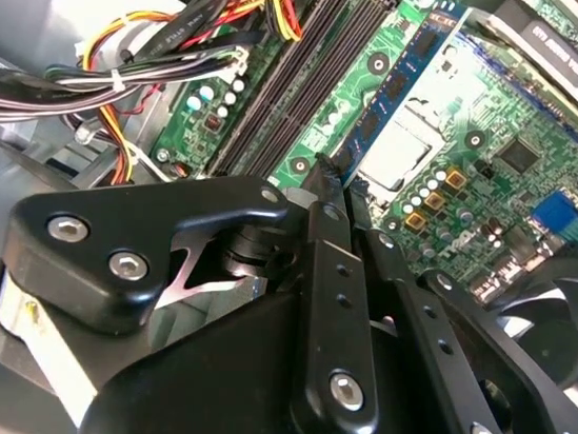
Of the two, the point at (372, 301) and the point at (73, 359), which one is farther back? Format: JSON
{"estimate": "point at (372, 301)"}

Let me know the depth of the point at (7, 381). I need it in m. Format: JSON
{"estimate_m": 0.217}

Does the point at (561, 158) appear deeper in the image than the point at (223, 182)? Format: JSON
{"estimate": true}

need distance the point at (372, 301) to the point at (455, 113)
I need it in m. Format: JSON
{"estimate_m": 0.170}

